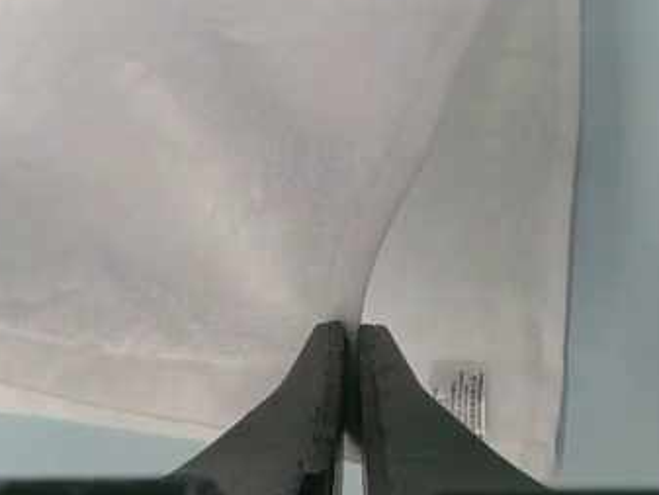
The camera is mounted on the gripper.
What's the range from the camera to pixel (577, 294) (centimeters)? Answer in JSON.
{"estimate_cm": 30.7}
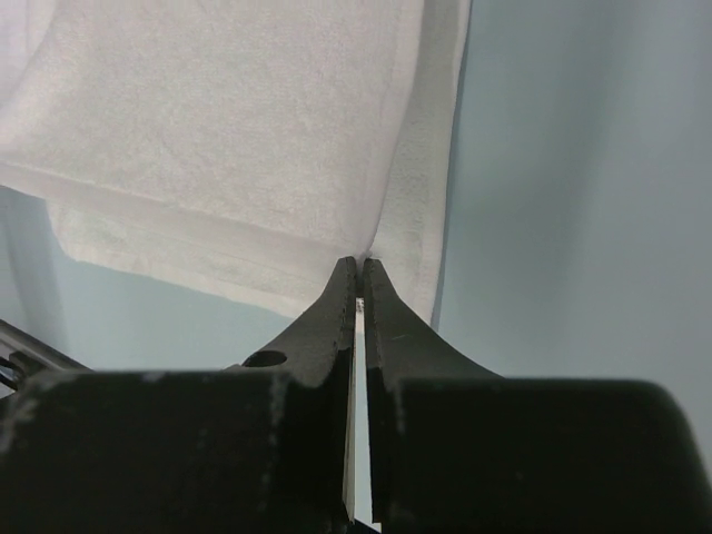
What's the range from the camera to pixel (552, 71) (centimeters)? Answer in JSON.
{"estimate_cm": 17.3}
